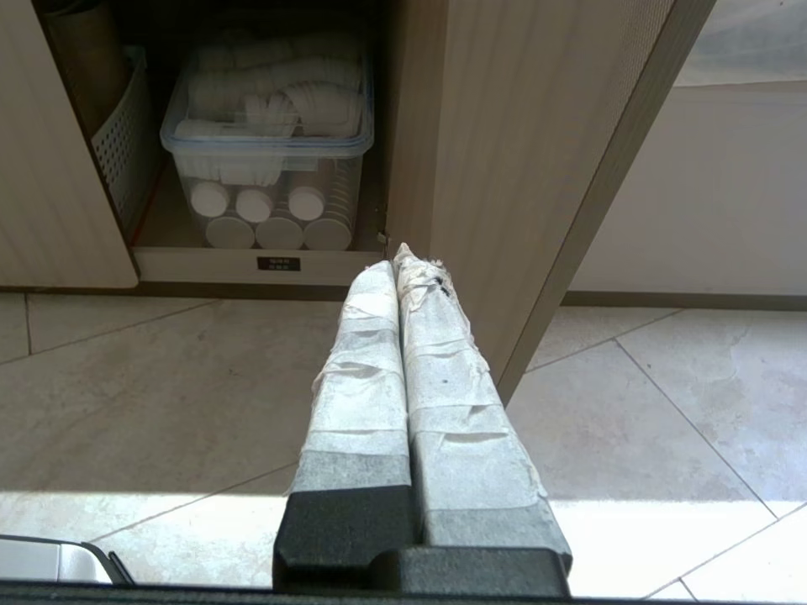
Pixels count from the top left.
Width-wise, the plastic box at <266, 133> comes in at 30 cm.
